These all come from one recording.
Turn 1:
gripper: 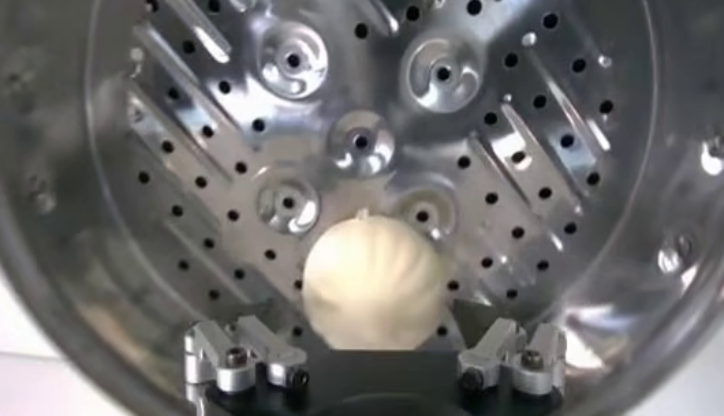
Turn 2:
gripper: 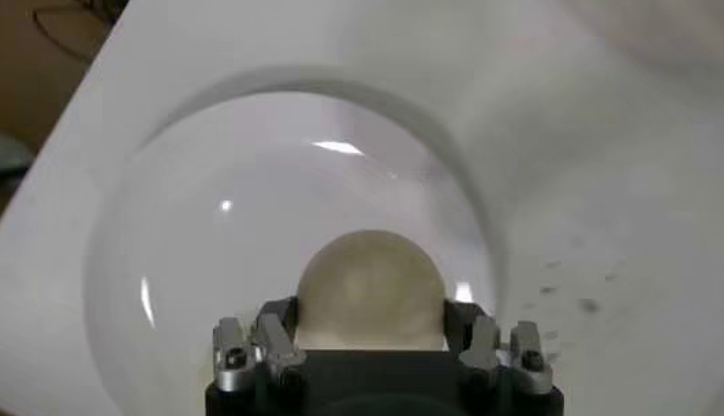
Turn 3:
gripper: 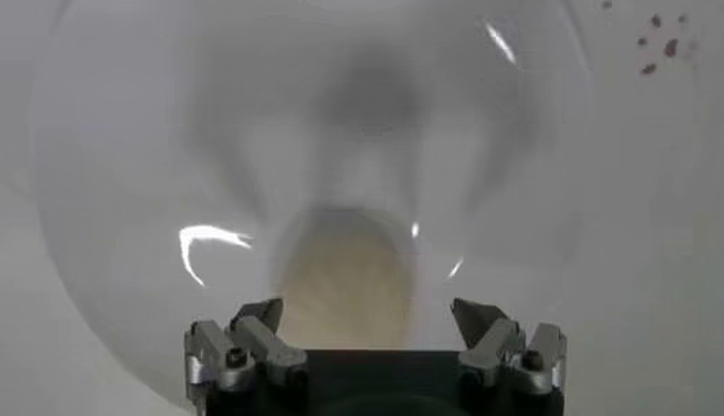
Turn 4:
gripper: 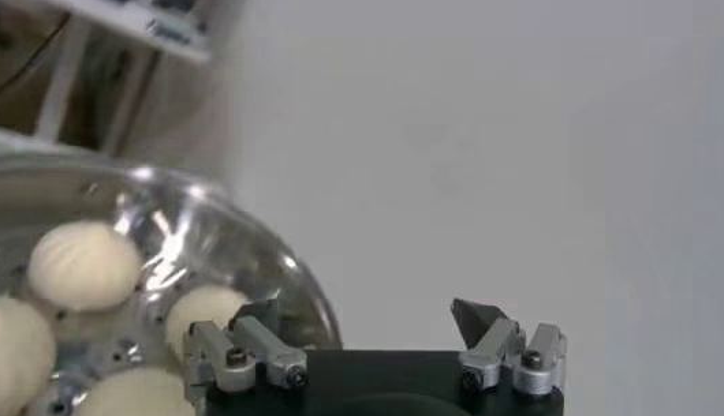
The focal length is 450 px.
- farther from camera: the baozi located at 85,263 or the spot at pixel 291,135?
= spot at pixel 291,135
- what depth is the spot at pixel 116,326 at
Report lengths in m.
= 0.336
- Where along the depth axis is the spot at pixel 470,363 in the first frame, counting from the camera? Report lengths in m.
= 0.152
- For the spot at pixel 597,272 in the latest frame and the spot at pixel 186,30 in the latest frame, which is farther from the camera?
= spot at pixel 186,30 in the latest frame
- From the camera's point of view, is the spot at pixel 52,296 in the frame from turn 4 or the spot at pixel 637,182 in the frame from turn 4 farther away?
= spot at pixel 637,182 in the frame from turn 4
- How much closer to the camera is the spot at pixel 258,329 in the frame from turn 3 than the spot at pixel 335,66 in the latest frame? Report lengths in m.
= 0.553
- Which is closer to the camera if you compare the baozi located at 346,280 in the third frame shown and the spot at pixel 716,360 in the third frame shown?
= baozi located at 346,280 in the third frame shown
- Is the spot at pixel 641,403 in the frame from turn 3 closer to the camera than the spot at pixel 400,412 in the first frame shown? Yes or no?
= No
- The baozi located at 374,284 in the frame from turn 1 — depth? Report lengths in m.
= 0.215
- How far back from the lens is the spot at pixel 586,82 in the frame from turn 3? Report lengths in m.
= 0.276
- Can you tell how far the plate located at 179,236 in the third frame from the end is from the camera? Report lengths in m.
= 0.355
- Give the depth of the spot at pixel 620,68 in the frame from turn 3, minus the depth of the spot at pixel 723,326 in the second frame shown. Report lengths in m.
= -0.126
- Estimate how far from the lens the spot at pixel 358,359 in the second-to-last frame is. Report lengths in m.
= 0.163
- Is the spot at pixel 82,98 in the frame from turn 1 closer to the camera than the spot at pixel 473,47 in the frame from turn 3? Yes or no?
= Yes
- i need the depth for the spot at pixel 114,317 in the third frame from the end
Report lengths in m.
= 0.352
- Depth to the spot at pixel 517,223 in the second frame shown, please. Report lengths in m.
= 0.379
